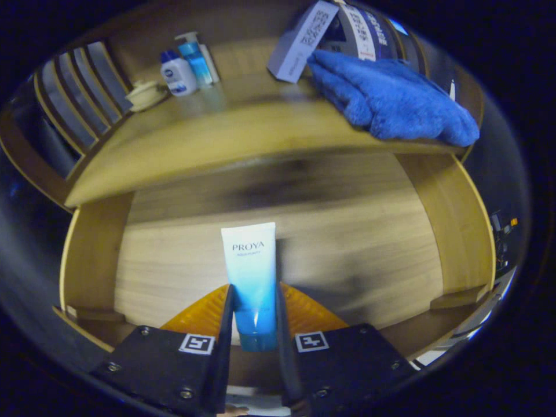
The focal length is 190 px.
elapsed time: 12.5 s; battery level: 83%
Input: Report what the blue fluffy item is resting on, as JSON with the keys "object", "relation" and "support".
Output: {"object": "blue fluffy item", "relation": "on", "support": "wooden tabletop"}
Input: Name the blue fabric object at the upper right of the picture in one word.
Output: towel
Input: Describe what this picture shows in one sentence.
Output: A gripper with two black-and-white markers is at a white and blue PROYA tube over an open wooden drawer, with bottles, a box and a blue cloth on the surface above.
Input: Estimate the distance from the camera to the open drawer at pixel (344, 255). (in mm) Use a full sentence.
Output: From the lens, the open drawer at pixel (344, 255) is about 209 mm away.
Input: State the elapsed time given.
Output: 12.5 s
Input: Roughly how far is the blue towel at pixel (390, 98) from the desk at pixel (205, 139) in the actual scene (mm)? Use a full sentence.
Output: In the real scene, the blue towel at pixel (390, 98) and the desk at pixel (205, 139) are separated by 165 mm, point to point.
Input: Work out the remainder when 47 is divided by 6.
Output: The remainder is 5.
